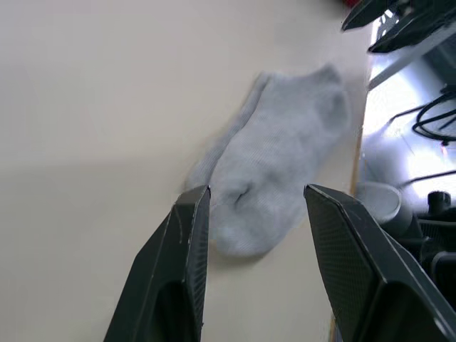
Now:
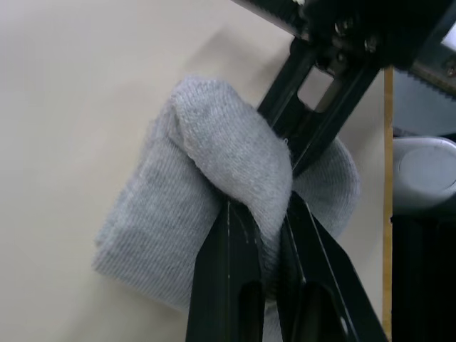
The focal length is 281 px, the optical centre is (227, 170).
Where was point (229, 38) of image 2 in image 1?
[314, 44]
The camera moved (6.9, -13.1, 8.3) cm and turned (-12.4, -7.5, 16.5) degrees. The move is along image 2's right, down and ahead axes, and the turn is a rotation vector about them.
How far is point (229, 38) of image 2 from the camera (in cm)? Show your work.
Match in image 1: (314, 44)
Lens distortion: small
With the camera's turn undone = (314, 44) rotated by (12.4, 7.5, -16.5) degrees = (314, -77)
Shift in y = -77 - 38 = -115 px
Pixels from centre = -77 - 170 = -247 px
Depth = (focal length · move down - pixels from centre · move ahead) / shift = (281 · (-13.1) - (-247) · 8.3) / (-115) = (-3681.1 - (-2050.1)) / (-115) = -1631 / (-115) = 14.2 cm
